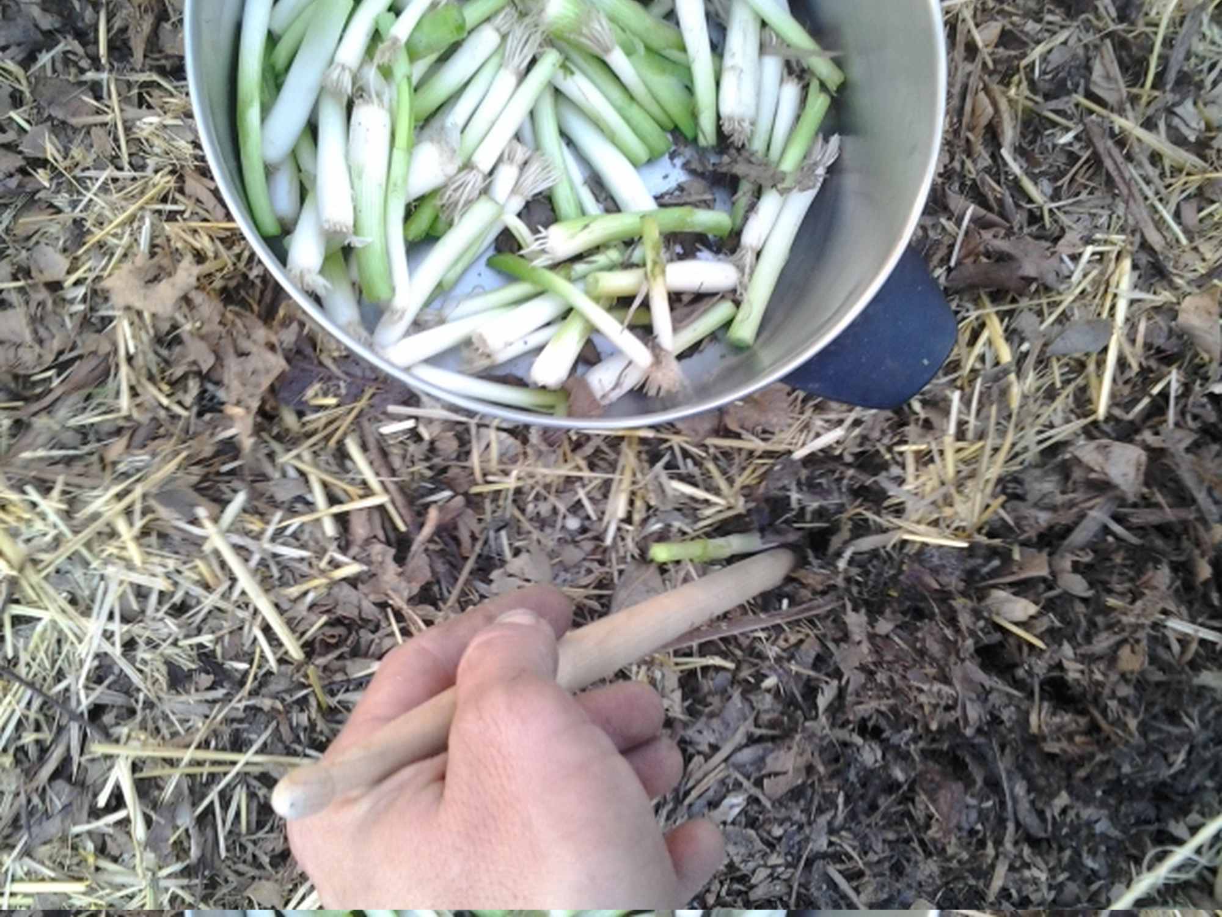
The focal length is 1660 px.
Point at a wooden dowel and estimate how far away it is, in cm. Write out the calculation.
Position in the image: (572, 675)
Edges: (271, 803), (792, 557)
Span in pixels = sqrt((792 - 271)**2 + (803 - 557)**2) = 576 px
Real span ~ 17.3 cm
Distance = focal length * real span / span in pixels = 1660 * 17.3 / 576 = 49.9 cm
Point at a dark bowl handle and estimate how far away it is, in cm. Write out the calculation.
Position in the image: (886, 343)
Edges: (828, 398), (941, 291)
Span in pixels = sqrt((941 - 828)**2 + (398 - 291)**2) = 156 px
Real span ~ 5.1 cm
Distance = focal length * real span / span in pixels = 1660 * 5.1 / 156 = 54.3 cm
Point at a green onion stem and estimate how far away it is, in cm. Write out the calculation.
Position in the image: (577, 303)
Edges: (497, 254), (652, 358)
Span in pixels = sqrt((652 - 497)**2 + (358 - 254)**2) = 187 px
Real span ~ 6.4 cm
Distance = focal length * real span / span in pixels = 1660 * 6.4 / 187 = 56.8 cm
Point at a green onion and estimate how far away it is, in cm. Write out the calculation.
Position in the image: (370, 187)
Edges: (368, 87), (377, 302)
Span in pixels = sqrt((377 - 368)**2 + (302 - 87)**2) = 215 px
Real span ~ 7.3 cm
Distance = focal length * real span / span in pixels = 1660 * 7.3 / 215 = 56.4 cm
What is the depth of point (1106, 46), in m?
0.614
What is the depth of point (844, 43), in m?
0.599
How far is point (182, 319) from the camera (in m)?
0.574
